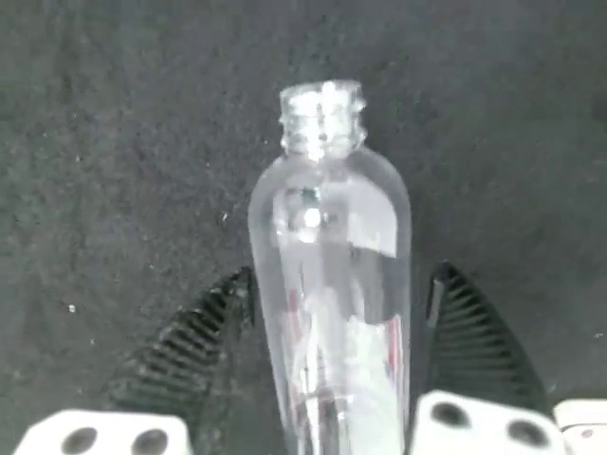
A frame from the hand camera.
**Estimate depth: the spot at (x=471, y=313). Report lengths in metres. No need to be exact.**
That's 0.11 m.

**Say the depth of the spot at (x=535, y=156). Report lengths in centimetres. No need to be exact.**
It's roughly 13 cm from the lens.

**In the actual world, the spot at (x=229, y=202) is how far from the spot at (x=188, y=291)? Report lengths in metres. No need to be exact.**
I get 0.04 m.

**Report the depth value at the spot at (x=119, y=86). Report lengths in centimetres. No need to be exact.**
Depth: 12 cm.

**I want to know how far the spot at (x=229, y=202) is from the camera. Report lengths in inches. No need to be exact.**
Its depth is about 5 in.

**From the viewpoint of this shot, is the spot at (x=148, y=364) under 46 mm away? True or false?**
false

